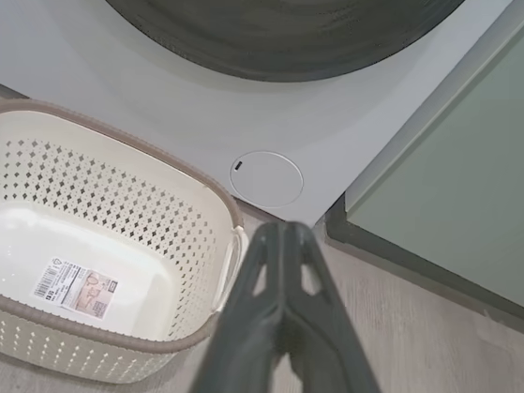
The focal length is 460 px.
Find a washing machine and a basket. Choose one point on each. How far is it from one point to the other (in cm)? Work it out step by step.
Washing machine: at (239, 3), depth: about 50.3 cm
Basket: at (68, 237), depth: about 57.0 cm
Difference across the image: about 34.4 cm
Depth difference = 57.0 - 50.3 = 6.7 cm
Total distance = sqrt(difference across the image^2 + depth difference^2) = sqrt(34.4^2 + 6.7^2) = 35.0 cm
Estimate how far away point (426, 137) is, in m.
0.627
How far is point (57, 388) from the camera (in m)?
0.461
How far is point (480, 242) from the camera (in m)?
0.752
